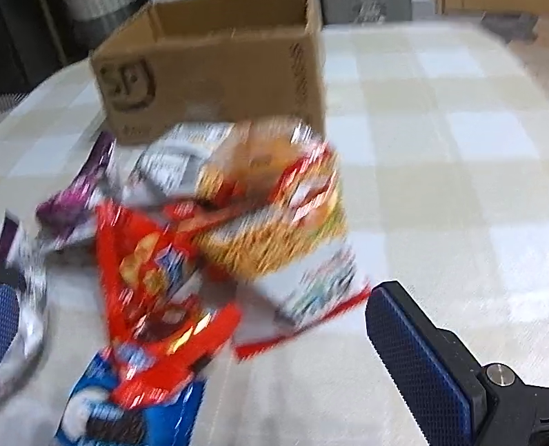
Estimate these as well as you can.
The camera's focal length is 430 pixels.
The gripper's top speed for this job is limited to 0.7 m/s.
Operator: Camera-to-surface at [393, 425] range?
Robot: 21.1 cm.
Operator: The blue cookie packet at [125, 434] nearer to the lens than the surface at [534, 172]? Write 1 for yes and 0 for no.
Robot: 1
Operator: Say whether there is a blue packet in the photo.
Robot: Yes
Operator: Who is nearer to the camera, the surface at [110, 382] or the surface at [154, 196]?
Robot: The surface at [110, 382].
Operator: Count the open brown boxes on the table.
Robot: One
Operator: closest to cam between the surface at [173, 23] and the surface at [527, 41]?
Robot: The surface at [173, 23].
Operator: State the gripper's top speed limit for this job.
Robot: The gripper's top speed limit is 0.7 m/s.
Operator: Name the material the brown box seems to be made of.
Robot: Cardboard
